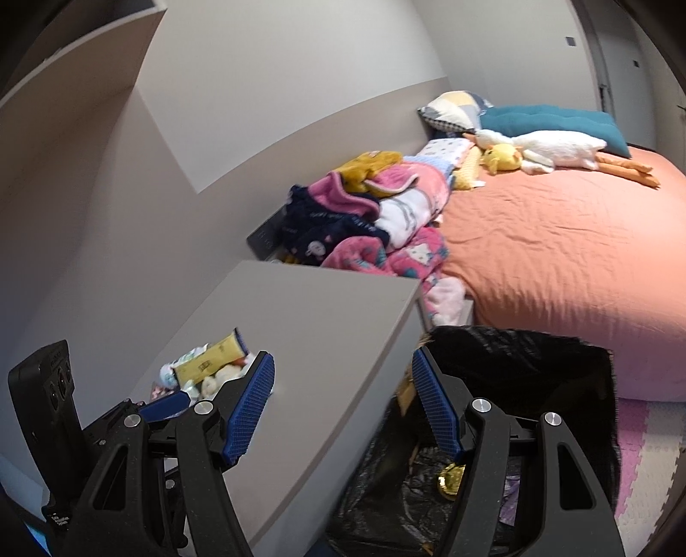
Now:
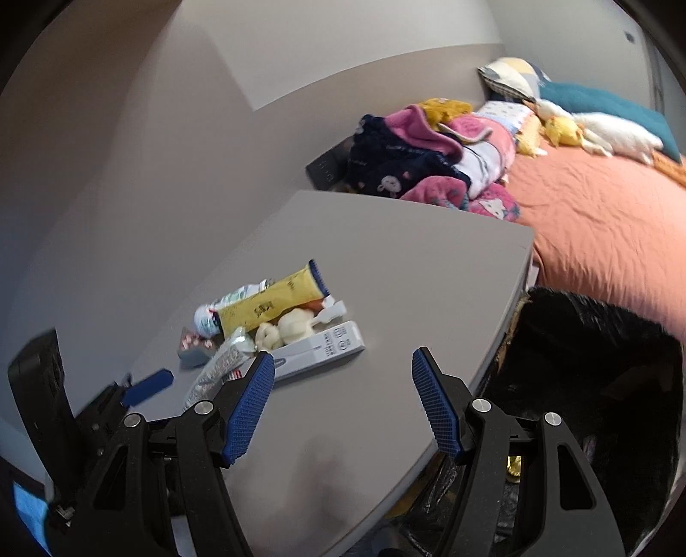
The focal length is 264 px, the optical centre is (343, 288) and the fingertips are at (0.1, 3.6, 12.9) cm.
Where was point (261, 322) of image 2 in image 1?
[205, 376]
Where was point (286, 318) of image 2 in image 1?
[220, 372]
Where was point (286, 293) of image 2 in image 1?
[218, 354]
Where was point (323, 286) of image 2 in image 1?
[244, 347]
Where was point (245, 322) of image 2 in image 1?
[193, 376]
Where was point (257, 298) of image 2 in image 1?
[200, 358]
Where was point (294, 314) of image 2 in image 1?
[225, 369]
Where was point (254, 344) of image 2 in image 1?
[200, 392]
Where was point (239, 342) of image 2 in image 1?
[189, 390]
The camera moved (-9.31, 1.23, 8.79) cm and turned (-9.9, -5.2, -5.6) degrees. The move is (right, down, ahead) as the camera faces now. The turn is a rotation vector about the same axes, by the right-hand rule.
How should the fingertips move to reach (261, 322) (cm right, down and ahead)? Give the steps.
Match in image 1: (205, 376)
Lens distortion: too large to triangulate
Depth: about 29.7 cm
Right of the camera: about -9.6 cm
Down from the camera: about 4.1 cm
From the fingertips = (right, down, depth) - fingertips = (-9.6, 4.1, 29.7) - (0.1, 3.6, 12.9) = (-9.7, 0.5, 16.8) cm
Between the fingers? no
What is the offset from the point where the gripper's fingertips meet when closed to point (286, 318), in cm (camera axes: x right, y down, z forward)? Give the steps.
Match in image 1: (220, 372)
Lens distortion: too large to triangulate
Depth: about 28.3 cm
Right of the camera: about -6.3 cm
Down from the camera: about 3.3 cm
From the fingertips = (right, down, depth) - fingertips = (-6.3, 3.3, 28.3) - (0.1, 3.6, 12.9) = (-6.4, -0.3, 15.4) cm
Between the fingers? no
